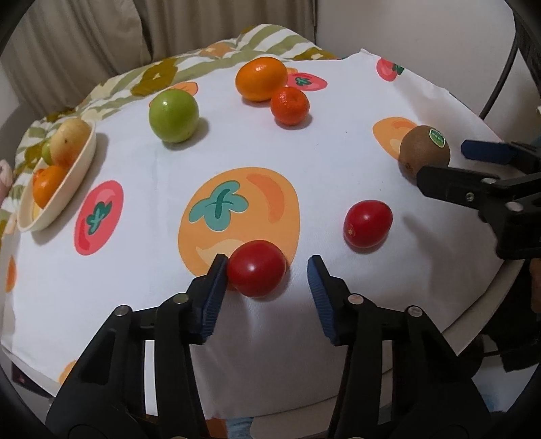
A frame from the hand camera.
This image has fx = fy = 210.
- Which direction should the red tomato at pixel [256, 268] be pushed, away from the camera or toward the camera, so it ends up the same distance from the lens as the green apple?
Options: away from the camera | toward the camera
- away from the camera
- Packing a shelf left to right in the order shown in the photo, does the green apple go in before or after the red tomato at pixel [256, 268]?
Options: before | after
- before
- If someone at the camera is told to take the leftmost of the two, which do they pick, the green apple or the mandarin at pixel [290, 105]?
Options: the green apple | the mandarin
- the green apple
